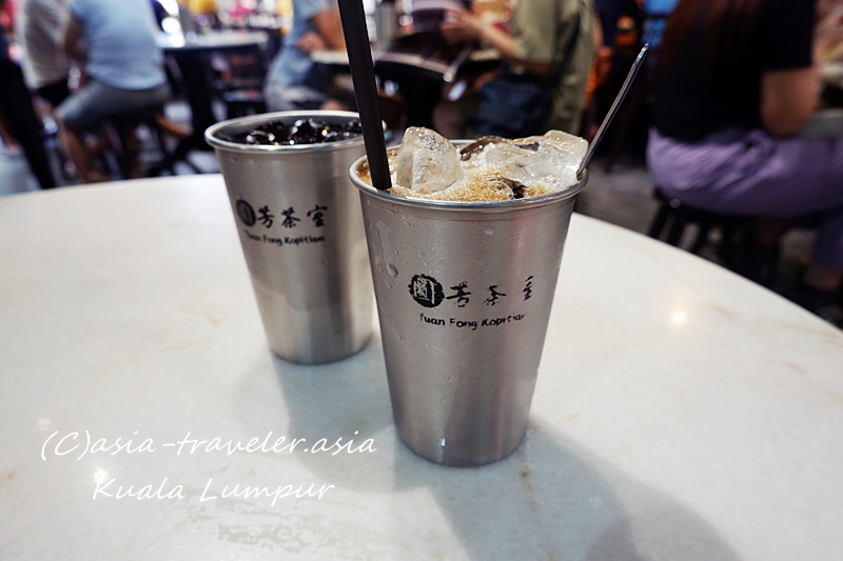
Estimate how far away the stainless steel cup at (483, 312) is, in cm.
22.8
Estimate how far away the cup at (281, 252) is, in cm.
29.4
